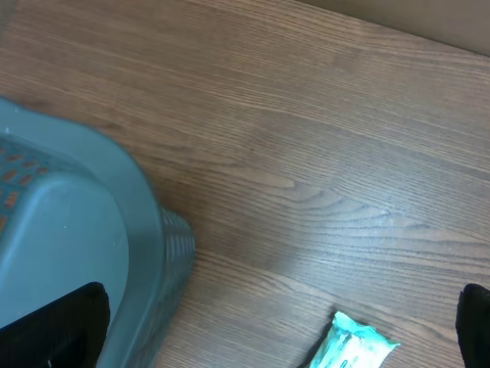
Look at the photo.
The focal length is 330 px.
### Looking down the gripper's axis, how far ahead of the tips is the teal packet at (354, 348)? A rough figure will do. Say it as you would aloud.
Nineteen centimetres

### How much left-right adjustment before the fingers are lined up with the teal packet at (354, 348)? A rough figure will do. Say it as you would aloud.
Nine centimetres right

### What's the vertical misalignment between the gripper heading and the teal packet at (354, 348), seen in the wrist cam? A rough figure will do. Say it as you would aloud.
Twenty-seven centimetres down

